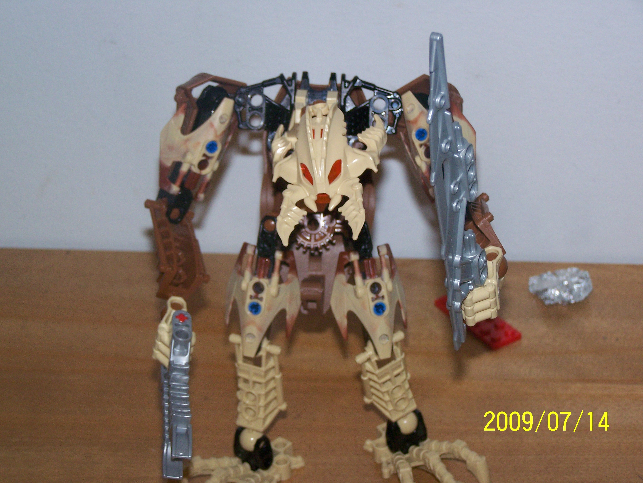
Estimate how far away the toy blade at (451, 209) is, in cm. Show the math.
Edge pixels: (430, 43), (464, 339)
Actual span ≈ 11.1 cm
Apparent span = √((464 − 430)² + (339 − 43)²) = 298 px
Focal length ≈ 1740 px
Depth = focal length × actual span / apparent span = 1740 × 11.1 / 298 = 64.8 cm
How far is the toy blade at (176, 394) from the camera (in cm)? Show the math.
Edge pixels: (176, 310), (176, 479)
Actual span ≈ 6.6 cm
Apparent span = 479 − 310 = 169 px
Depth = focal length × actual span / apparent span = 1740 × 6.6 / 169 = 68.0 cm
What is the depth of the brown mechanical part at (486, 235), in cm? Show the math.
Edge pixels: (476, 198), (501, 278)
Actual span ≈ 3.3 cm
Apparent span = √((501 − 476)² + (278 − 198)²) = 84 px
Depth = focal length × actual span / apparent span = 1740 × 3.3 / 84 = 68.4 cm
